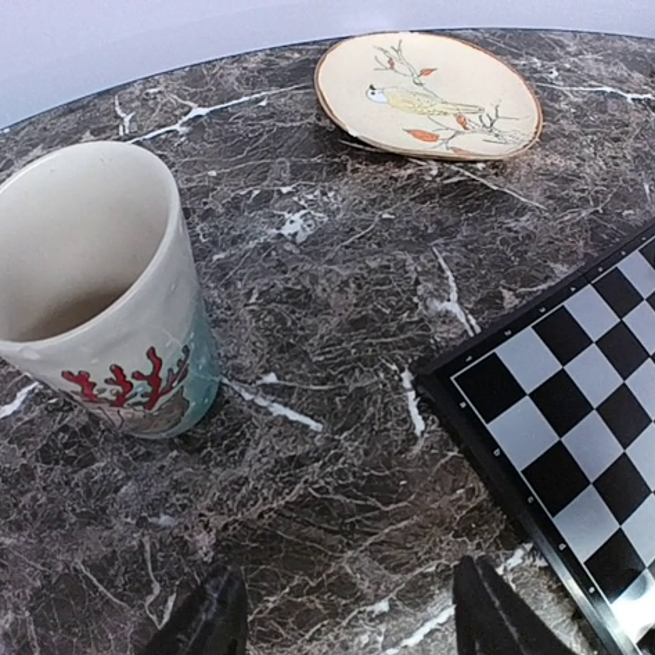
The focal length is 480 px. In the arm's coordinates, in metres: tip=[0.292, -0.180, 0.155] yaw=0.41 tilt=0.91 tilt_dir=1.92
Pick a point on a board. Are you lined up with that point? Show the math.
Board: pixel (603, 409)
Spot straight below the gripper: (328, 574)
Offset right in the image ≈ 0.161 m
Offset up in the image ≈ 0.079 m
Image right, in the arm's axes = (cos(yaw), sin(yaw)) = (cos(0.41), sin(0.41)) = (0.917, 0.399)
Image up, in the arm's axes = (-sin(yaw), cos(yaw)) = (-0.399, 0.917)
Move = offset right × image right + offset up × image up = 0.161 × (0.917, 0.399) + 0.079 × (-0.399, 0.917) = (0.116, 0.137) m
Goal = tip + move = (0.292, -0.180) + (0.116, 0.137) = (0.408, -0.043) m
Distance to move = √(0.116² + 0.137²) = 0.180 m
Lined up (within 0.02 m)? 0.180 ≥ 0.02, so no
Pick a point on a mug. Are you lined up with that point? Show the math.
Mug: pixel (69, 276)
Spot straight below the gripper: (328, 574)
Offset right in the image ≈ -0.126 m
Offset up in the image ≈ 0.124 m
Image right, in the arm's axes = (cos(yaw), sin(yaw)) = (cos(0.41), sin(0.41)) = (0.917, 0.399)
Image up, in the arm's axes = (-sin(yaw), cos(yaw)) = (-0.399, 0.917)
Move = offset right × image right + offset up × image up = -0.126 × (0.917, 0.399) + 0.124 × (-0.399, 0.917) = (-0.165, 0.063) m
Goal = tip + move = (0.292, -0.180) + (-0.165, 0.063) = (0.127, -0.117) m
Distance to move = √((-0.165)² + 0.063²) = 0.177 m
Lined up (within 0.02 m)? 0.177 ≥ 0.02, so no
